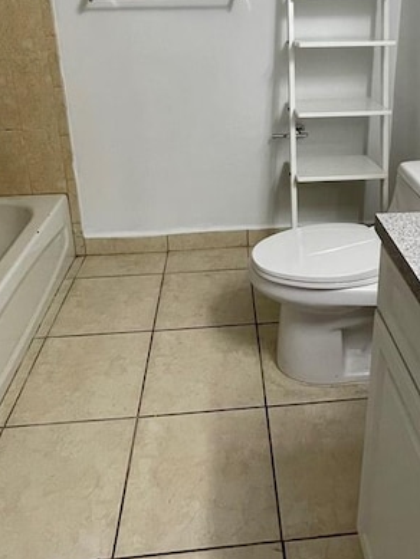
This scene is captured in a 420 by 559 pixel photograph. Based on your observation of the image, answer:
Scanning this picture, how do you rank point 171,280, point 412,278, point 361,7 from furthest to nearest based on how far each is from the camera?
point 171,280
point 361,7
point 412,278

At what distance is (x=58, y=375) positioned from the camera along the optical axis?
1864 millimetres

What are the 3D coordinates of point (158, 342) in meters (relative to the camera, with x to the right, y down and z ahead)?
(-0.18, 0.20, 1.96)

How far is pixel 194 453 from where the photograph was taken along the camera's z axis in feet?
5.16

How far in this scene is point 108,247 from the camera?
2492 millimetres

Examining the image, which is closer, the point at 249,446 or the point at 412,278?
the point at 412,278

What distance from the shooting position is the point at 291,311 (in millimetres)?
1647

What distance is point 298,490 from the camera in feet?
4.76

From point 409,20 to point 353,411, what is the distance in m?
1.51

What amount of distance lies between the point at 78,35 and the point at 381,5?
132 cm

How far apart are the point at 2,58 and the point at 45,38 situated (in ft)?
0.70

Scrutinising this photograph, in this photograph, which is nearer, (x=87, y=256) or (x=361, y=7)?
(x=361, y=7)

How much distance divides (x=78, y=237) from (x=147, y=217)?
35cm

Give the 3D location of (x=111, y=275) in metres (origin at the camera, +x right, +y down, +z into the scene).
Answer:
(-0.44, -0.06, 2.36)

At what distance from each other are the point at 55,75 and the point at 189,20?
635 mm

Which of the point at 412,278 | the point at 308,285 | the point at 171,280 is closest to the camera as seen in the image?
the point at 412,278

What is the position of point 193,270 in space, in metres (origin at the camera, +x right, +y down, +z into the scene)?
(-0.07, -0.07, 2.34)

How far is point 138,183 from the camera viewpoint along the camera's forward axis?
7.61ft

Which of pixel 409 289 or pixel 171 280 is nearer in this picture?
pixel 409 289

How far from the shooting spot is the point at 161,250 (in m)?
2.49

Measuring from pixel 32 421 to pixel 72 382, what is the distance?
0.16m

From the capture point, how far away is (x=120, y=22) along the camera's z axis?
6.18 ft

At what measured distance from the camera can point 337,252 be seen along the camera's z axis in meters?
1.56
